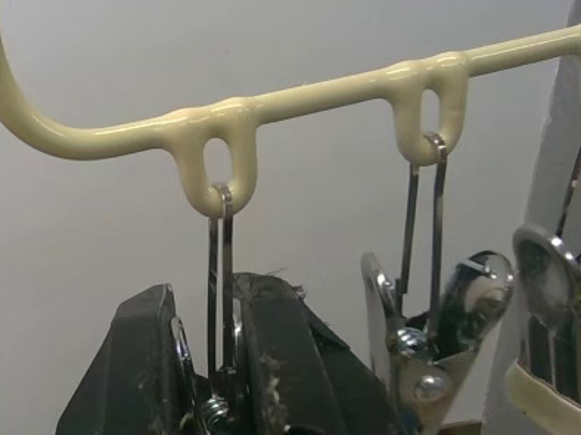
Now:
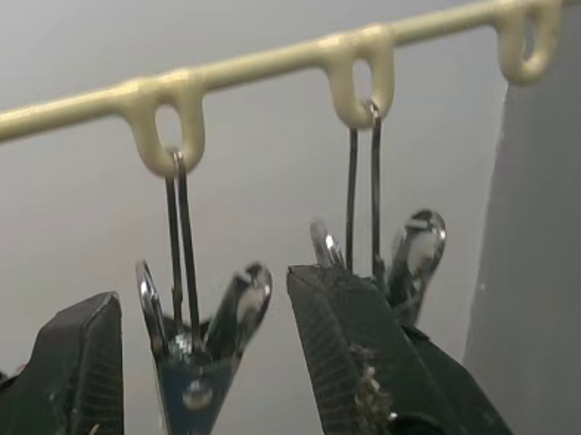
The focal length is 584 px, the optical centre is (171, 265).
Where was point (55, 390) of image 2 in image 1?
on the gripper
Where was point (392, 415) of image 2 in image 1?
on the gripper
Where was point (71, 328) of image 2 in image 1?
on the gripper
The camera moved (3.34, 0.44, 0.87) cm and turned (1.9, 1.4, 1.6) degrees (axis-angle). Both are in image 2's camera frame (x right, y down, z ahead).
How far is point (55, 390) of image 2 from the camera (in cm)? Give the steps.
Same point in image 1: it moves with the camera, so can't triangulate
Depth by eye ~ 7.6 cm
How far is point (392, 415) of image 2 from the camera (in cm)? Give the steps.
Same point in image 1: it moves with the camera, so can't triangulate
Depth by eye ~ 6.6 cm
